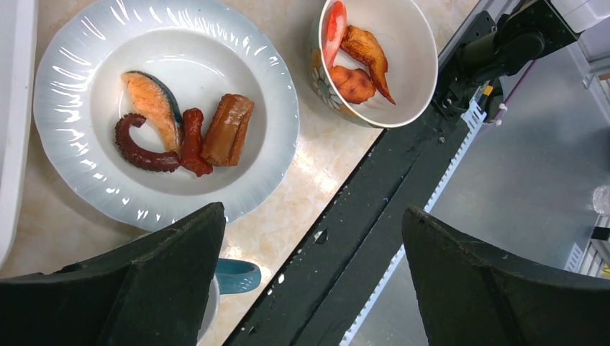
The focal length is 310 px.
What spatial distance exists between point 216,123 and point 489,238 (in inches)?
17.71

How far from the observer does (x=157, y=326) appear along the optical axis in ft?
0.28

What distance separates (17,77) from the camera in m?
0.20

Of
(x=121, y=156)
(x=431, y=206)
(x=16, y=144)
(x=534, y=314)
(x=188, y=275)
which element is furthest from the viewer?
(x=431, y=206)

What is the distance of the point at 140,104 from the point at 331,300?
28.7cm

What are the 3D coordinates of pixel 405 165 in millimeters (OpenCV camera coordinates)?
(129, -10, 420)

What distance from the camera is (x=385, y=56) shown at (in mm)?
380

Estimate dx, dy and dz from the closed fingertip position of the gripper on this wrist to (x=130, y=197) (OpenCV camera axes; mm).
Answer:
(-146, 0, 103)

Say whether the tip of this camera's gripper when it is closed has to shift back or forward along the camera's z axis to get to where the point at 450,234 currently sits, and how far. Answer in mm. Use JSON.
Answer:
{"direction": "back", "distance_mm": 46}

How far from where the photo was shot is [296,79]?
35.7 centimetres

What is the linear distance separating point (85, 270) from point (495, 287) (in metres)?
0.10

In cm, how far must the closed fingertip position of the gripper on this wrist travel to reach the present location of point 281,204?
20.0

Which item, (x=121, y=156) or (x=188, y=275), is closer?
(x=188, y=275)

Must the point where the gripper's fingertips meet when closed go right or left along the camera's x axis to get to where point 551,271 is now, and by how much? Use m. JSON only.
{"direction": "right", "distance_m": 0.060}

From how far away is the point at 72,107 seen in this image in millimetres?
235

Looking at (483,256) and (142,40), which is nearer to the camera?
(483,256)

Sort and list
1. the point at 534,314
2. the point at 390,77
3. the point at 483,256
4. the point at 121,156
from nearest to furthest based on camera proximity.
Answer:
1. the point at 534,314
2. the point at 483,256
3. the point at 121,156
4. the point at 390,77

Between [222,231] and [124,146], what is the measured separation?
0.17 metres

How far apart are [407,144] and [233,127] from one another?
0.799ft

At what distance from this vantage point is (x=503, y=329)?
0.07m

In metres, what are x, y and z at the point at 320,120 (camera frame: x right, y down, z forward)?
(0.012, -0.063, 0.370)

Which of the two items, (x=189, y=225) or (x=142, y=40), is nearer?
(x=189, y=225)

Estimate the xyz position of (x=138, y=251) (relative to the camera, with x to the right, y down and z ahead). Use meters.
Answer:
(-0.049, 0.022, 0.088)

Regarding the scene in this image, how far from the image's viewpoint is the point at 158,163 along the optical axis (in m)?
0.27

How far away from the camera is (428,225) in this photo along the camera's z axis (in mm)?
116

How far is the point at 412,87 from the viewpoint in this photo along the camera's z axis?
0.37 m

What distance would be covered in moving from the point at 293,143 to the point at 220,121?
7.2 centimetres
